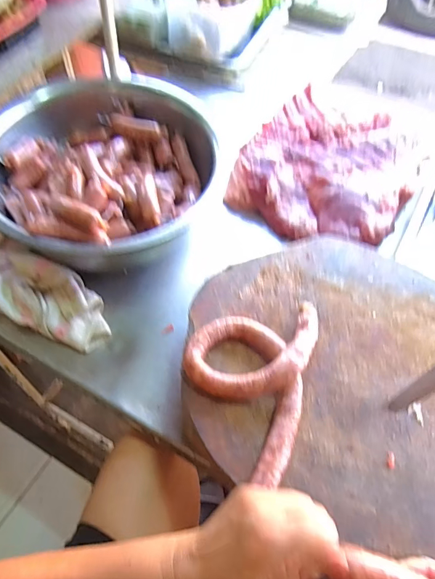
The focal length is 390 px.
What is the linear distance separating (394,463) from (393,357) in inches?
5.17

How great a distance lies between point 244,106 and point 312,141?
0.23 meters

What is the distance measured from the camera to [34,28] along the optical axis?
0.74 metres

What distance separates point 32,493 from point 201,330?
2.910ft

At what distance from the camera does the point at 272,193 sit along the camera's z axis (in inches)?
28.37

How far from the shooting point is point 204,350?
1.436ft

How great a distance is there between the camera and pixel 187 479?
49.9 cm

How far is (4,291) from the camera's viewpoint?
547 mm

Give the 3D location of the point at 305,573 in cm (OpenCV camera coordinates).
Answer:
(5.6, 18.0, 21.9)

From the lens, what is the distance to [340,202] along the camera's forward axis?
71.4cm

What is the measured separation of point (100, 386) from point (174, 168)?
398mm

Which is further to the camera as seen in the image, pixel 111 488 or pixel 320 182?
pixel 320 182

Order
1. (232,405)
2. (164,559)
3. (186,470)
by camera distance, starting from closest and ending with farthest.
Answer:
(164,559)
(232,405)
(186,470)

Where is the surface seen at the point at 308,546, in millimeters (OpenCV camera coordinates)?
(58, 162, 221)

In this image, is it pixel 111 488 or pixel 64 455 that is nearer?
pixel 111 488

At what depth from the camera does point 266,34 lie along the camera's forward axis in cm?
104.3

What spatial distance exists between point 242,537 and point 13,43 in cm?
81.7

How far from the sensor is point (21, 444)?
104.8cm

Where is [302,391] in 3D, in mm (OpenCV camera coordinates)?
(92, 114, 418)

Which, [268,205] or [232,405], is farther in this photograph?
[268,205]

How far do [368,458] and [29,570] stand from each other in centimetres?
33.9

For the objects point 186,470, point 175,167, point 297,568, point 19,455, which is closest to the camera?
point 297,568

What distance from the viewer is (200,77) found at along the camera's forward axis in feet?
3.23
